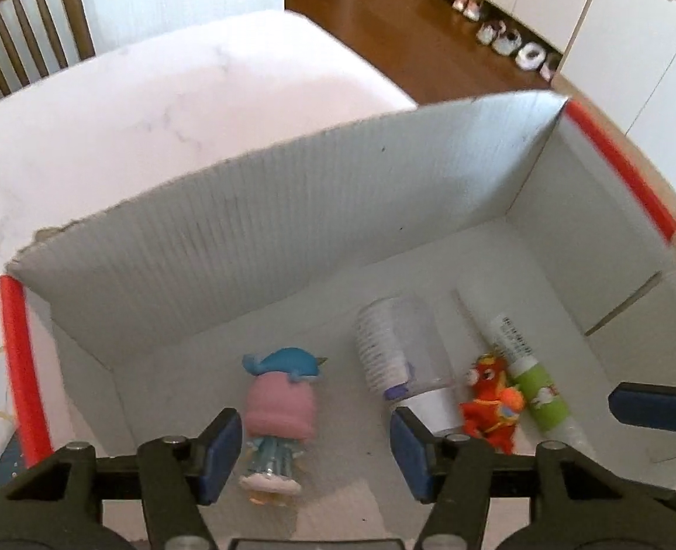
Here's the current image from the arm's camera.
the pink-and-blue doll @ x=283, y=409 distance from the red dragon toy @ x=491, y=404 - 108 mm
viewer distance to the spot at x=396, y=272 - 266 mm
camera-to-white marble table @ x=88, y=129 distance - 320 mm
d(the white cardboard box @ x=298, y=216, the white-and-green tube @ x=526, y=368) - 147 mm
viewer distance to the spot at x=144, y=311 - 193 mm
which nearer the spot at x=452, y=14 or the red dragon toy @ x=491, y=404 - The red dragon toy @ x=491, y=404
